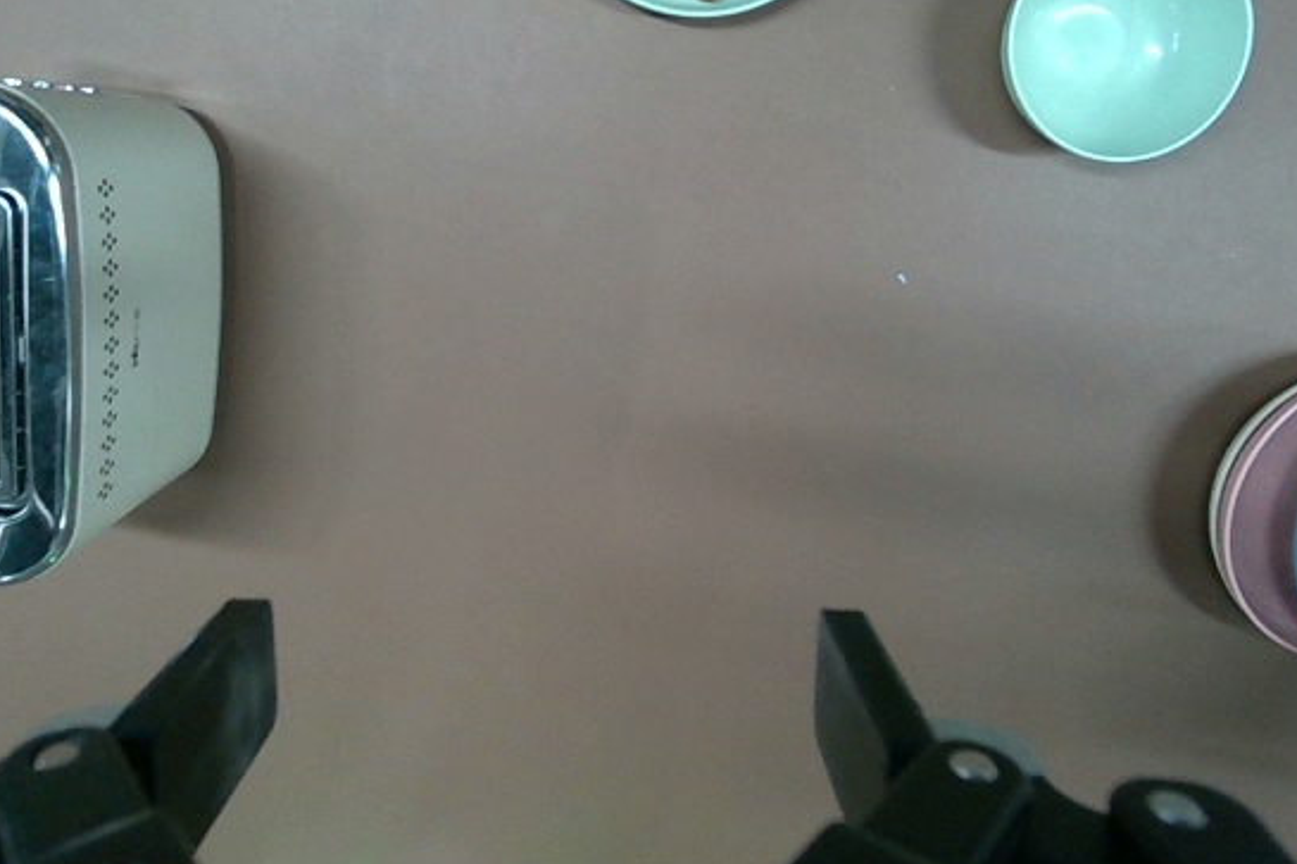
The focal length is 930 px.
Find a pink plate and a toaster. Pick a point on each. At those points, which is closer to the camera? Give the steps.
Pink plate: at (1279, 515), depth ≈ 56.2 cm
Toaster: at (36, 327), depth ≈ 43.3 cm
Depths: 43.3 < 56.2
Closer: toaster
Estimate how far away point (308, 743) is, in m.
0.658
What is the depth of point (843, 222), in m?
0.584
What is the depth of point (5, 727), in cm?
66.5
